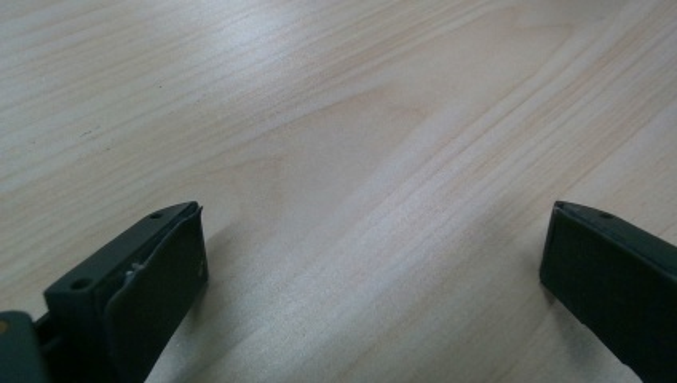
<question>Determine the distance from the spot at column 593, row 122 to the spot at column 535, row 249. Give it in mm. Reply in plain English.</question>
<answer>The real-world distance between the spot at column 593, row 122 and the spot at column 535, row 249 is approximately 58 millimetres.</answer>
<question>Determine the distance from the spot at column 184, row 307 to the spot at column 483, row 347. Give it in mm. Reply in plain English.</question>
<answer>The real-world distance between the spot at column 184, row 307 and the spot at column 483, row 347 is approximately 79 millimetres.</answer>
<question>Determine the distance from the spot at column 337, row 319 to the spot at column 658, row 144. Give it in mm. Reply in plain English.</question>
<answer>The real-world distance between the spot at column 337, row 319 and the spot at column 658, row 144 is approximately 129 millimetres.</answer>
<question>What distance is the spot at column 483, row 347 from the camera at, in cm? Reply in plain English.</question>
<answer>Along the camera's viewing axis, the spot at column 483, row 347 is 9.6 centimetres out.</answer>
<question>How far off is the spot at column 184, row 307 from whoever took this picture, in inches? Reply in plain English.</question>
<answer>The spot at column 184, row 307 appears at a camera distance of 3.0 inches.</answer>
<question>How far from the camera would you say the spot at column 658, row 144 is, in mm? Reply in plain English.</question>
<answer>The spot at column 658, row 144 is at a depth of 123 millimetres.</answer>
